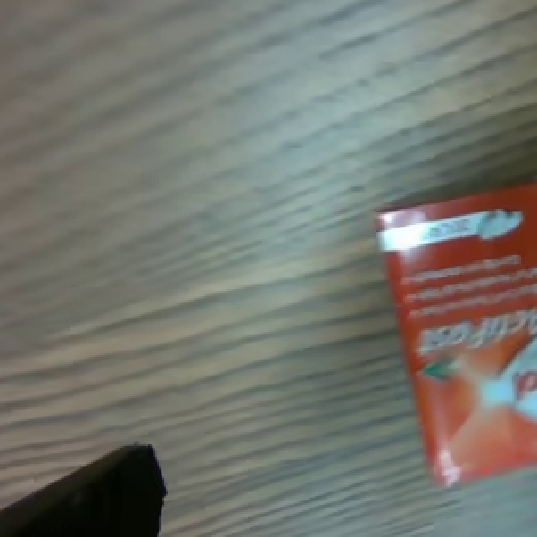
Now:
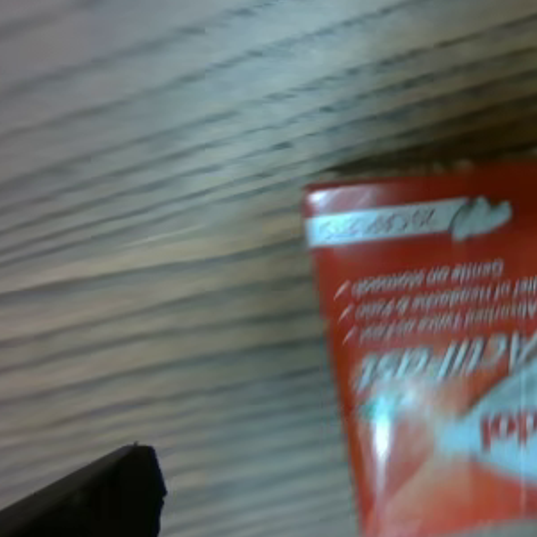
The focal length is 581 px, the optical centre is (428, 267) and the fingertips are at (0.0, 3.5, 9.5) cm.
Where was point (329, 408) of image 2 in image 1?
[399, 387]
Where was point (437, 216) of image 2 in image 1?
[469, 224]
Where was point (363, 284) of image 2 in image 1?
[420, 275]
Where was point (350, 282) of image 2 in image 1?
[411, 274]
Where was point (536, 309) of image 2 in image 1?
out of view
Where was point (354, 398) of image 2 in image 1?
[418, 362]
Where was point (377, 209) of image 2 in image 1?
[427, 222]
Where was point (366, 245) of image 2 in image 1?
[421, 247]
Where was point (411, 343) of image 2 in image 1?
[457, 318]
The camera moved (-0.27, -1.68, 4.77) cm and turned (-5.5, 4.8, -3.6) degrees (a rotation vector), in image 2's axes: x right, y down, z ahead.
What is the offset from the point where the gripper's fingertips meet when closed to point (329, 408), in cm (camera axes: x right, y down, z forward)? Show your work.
In image 1: (399, 387)
Lens distortion: small
With the camera's turn undone = (399, 387) rotated by (5.5, -4.8, 3.6) degrees = (345, 327)
Disparity in y = 327 − 408 = -81 px
Pixels from centre = 327 − 267 = 60 px
Depth = (focal length × move down − pixels from centre × move ahead) ÷ disparity = (581 × (-1.68) − 60 × 4.77) ÷ (-81) = (-976.08 − 286.2) ÷ (-81) = -1262.28 ÷ (-81) = 15.6 cm
Right of the camera = (x − centre x) × depth ÷ focal length = (329 − 428) × 15.6 ÷ 581 = -2.7 cm
Down from the camera = (y − centre y) × depth ÷ focal length = (408 − 267) × 15.6 ÷ 581 = 3.8 cm
Offset = (right, down, depth) − fingertips = (-2.7, 3.8, 15.6) − (0.0, 3.5, 9.5) = (-2.7, 0.3, 6.1) cm
Between the fingers? no
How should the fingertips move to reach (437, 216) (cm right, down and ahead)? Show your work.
In image 1: (469, 224)
Lens distortion: small
With the camera's turn undone = (469, 224) rotated by (5.5, -4.8, 3.6) degrees = (425, 169)
Disparity in y = 169 − 216 = -47 px
Pixels from centre = 169 − 267 = -98 px
Depth = (focal length × move down − pixels from centre × move ahead) ÷ disparity = (581 × (-1.68) − (-98) × 4.77) ÷ (-47) = (-976.08 − (-467.46)) ÷ (-47) = -508.62 ÷ (-47) = 10.8 cm
Right of the camera = (x − centre x) × depth ÷ focal length = (437 − 428) × 10.8 ÷ 581 = 0.2 cm
Down from the camera = (y − centre y) × depth ÷ focal length = (216 − 267) × 10.8 ÷ 581 = -0.9 cm
Offset = (right, down, depth) − fingertips = (0.2, -0.9, 10.8) − (0.0, 3.5, 9.5) = (0.2, -4.4, 1.3) cm
Between the fingers? no
